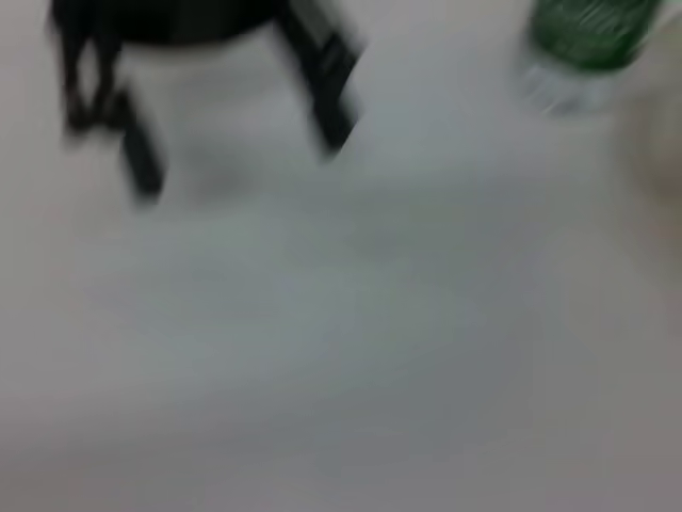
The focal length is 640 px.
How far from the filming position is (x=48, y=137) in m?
0.339

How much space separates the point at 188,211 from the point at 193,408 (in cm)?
10.0

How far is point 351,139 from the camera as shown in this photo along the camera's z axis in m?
0.342

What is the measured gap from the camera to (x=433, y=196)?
0.322 metres

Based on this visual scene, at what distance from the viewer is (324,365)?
27.3 cm

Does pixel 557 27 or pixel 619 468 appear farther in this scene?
pixel 557 27

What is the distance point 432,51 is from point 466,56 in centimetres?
2.0

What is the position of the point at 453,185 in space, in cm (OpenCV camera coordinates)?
(5.3, -3.7, 32.7)

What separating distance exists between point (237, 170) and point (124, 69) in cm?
10.0

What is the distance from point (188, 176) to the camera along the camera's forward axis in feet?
1.071

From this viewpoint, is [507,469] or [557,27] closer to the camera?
[507,469]

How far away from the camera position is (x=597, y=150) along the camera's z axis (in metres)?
0.340

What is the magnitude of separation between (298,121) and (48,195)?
13.1cm

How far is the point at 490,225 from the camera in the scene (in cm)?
31.4

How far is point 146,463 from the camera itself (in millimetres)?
250

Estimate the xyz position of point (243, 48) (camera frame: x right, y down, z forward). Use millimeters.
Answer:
(-61, -122, 378)

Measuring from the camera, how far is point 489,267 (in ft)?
0.987

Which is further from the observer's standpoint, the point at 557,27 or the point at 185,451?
the point at 557,27

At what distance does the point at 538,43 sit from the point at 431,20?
9.4cm

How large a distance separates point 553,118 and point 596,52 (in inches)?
1.92

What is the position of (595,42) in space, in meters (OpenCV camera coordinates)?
(0.115, -0.100, 0.303)
